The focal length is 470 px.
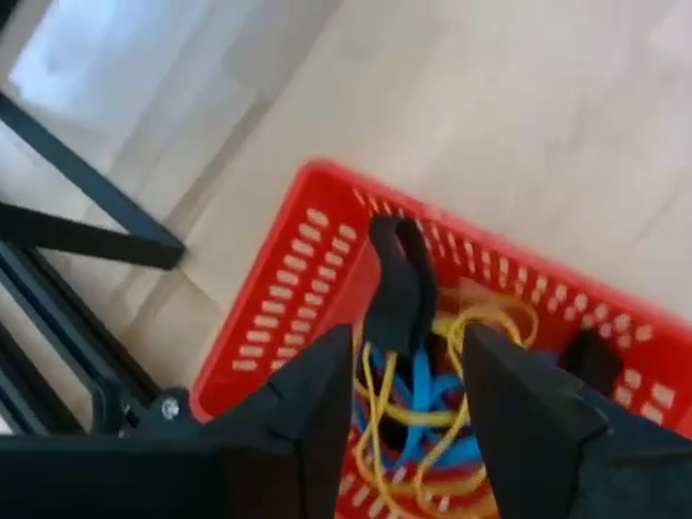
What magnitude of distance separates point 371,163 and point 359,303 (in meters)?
0.070

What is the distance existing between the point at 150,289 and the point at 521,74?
229 millimetres

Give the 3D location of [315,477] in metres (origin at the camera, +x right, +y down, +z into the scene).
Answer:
(-0.004, 0.031, 0.066)

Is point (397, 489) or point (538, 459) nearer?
point (538, 459)

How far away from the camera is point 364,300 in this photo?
0.224 metres

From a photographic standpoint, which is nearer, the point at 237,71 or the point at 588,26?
the point at 588,26

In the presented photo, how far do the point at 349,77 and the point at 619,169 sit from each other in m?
0.137

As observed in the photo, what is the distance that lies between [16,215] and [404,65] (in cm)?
18.2

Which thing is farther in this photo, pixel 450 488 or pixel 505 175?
pixel 505 175

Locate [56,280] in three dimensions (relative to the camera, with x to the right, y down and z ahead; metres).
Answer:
(-0.181, 0.013, 0.297)

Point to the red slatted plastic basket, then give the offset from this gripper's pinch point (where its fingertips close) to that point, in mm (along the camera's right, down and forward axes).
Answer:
(287, 274), offset (-39, -14, 89)

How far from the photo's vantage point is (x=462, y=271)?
205mm

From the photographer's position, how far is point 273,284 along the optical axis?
0.194 metres

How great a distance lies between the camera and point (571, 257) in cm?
19.5

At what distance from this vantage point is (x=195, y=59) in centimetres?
28.3

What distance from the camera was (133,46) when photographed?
0.996ft

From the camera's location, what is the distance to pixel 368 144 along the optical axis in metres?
0.235

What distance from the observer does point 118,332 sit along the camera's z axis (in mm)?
280
